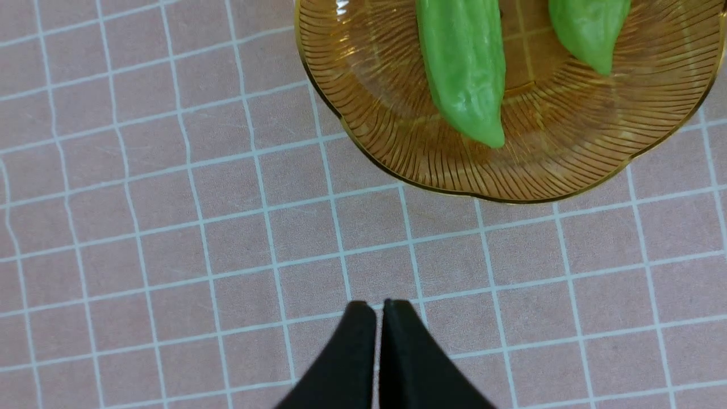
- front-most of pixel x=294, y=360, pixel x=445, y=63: Pixel x=445, y=63.
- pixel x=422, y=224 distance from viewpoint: 13.4 in.
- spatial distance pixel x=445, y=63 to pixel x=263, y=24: 5.4 in.
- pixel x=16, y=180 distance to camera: 14.9 in.
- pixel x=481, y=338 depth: 13.3 in.
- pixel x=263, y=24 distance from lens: 13.9 in.
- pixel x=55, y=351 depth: 14.8 in.
